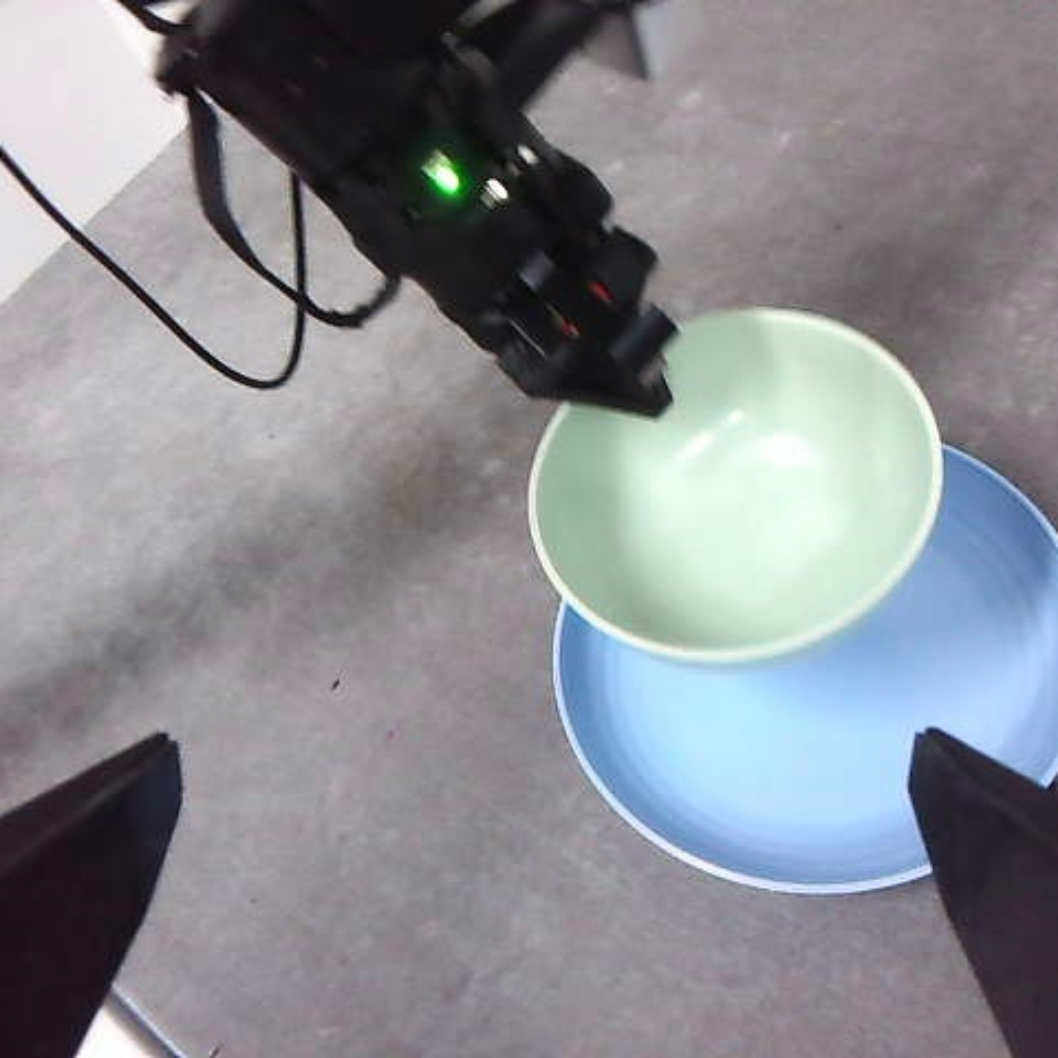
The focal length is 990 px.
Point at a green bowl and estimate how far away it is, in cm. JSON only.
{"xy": [735, 527], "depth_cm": 38.3}
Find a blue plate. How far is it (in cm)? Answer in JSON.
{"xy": [763, 770], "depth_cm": 38.2}
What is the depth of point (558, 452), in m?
0.371
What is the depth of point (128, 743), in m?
0.493
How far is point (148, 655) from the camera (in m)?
0.522
